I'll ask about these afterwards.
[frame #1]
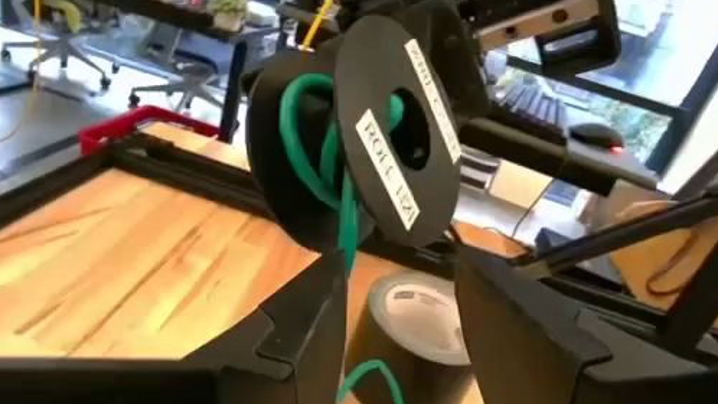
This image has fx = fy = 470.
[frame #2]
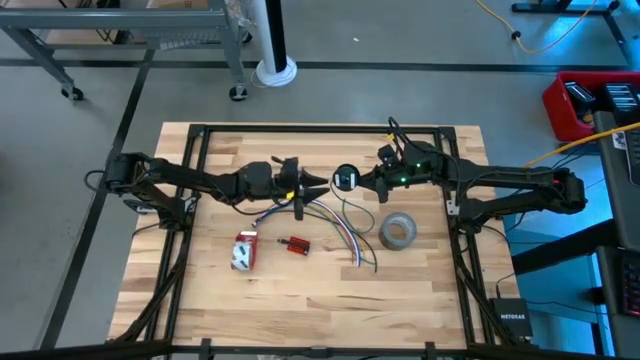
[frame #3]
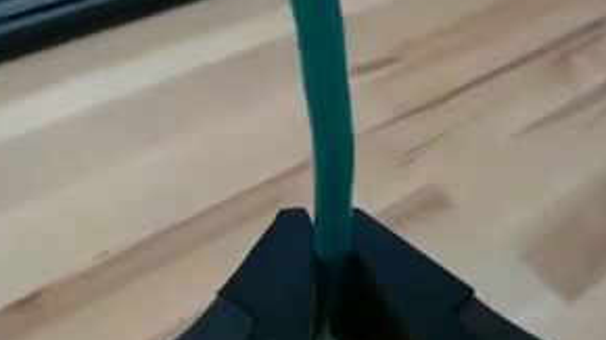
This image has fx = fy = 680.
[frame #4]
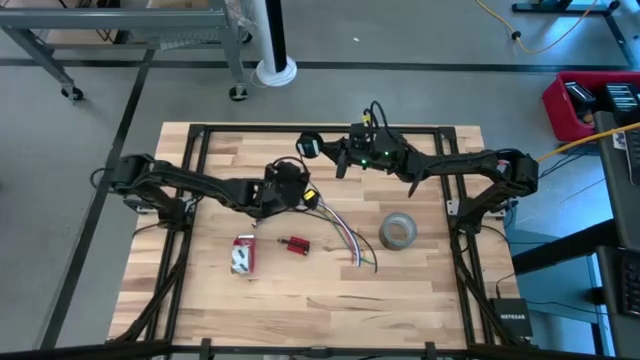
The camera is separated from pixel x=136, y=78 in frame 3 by 0.38 meters.
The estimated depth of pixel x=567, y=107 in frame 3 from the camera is 0.43 meters.
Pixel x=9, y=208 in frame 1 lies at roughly 0.44 meters from the camera.
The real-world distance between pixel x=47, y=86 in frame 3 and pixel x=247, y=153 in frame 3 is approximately 0.12 meters.
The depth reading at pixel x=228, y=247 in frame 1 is 0.50 meters.
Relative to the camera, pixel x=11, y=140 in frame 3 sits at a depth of 0.33 meters.
